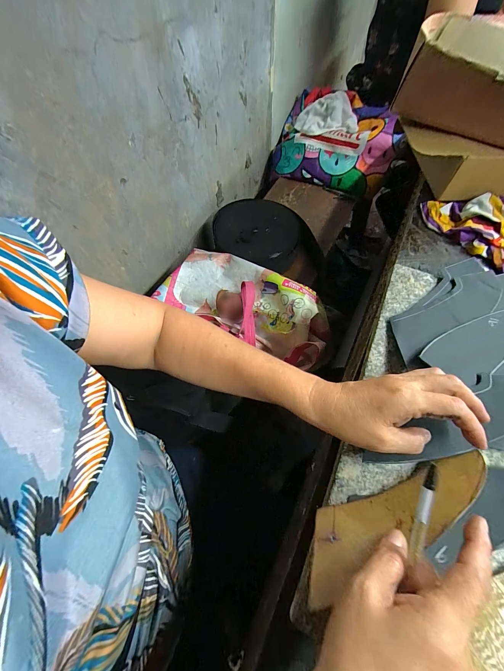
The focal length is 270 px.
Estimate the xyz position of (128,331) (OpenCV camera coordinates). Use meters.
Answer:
(-0.124, -0.004, 0.265)

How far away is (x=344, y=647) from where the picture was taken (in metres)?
0.155

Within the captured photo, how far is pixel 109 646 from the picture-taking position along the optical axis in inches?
8.91

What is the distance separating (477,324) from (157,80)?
0.613 m

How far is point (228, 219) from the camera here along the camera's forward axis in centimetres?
68.6

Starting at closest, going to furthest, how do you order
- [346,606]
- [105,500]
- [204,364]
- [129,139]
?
[346,606], [105,500], [204,364], [129,139]

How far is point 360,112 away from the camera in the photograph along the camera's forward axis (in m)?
0.795

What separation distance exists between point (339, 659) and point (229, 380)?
0.695 feet

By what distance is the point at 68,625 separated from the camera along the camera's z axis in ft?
0.669

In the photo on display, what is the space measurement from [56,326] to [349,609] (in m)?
0.281

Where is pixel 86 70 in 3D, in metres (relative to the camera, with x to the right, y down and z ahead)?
(-0.225, -0.362, 0.362)

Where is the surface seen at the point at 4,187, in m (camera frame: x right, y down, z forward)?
(-0.317, -0.190, 0.338)

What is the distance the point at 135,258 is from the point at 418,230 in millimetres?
544

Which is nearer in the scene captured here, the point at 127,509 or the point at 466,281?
the point at 127,509

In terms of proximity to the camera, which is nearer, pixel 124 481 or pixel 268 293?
pixel 124 481

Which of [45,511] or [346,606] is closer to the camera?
[346,606]

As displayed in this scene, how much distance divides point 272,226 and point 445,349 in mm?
507

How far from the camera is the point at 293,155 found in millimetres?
814

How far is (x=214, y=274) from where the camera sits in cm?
59.5

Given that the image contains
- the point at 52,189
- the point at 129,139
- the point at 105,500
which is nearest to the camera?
the point at 105,500

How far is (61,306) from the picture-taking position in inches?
8.03

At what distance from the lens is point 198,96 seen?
561mm

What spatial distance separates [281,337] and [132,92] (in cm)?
47.7
